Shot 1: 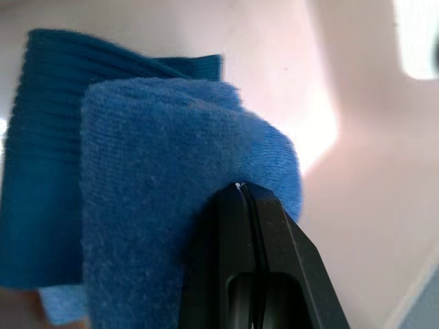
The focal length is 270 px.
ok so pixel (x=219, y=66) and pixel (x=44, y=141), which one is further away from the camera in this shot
Pixel (x=219, y=66).

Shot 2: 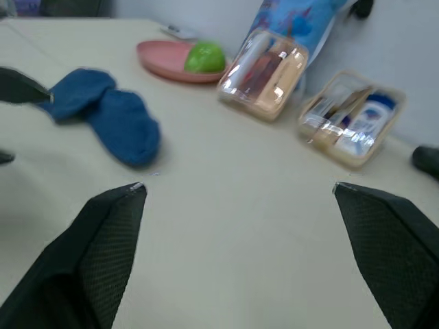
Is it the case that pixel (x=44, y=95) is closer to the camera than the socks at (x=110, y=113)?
Yep

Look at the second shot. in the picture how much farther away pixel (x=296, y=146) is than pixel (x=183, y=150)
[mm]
That's about 83 mm.

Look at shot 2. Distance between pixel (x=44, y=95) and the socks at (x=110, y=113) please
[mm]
About 148 mm, straight-line.

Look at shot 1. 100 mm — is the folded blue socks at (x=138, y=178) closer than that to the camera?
Yep

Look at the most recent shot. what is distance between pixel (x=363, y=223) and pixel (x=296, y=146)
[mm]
Around 360 mm.

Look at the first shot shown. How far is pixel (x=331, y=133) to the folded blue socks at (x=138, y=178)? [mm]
My estimate is 191 mm.

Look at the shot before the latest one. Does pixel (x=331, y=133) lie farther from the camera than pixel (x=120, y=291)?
Yep

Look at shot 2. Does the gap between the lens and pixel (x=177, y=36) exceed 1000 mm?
Nope

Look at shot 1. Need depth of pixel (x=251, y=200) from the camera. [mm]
Roughly 76 mm.

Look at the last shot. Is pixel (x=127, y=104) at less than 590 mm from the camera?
Yep

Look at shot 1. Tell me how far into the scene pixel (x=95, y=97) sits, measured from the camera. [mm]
That's 72 mm.

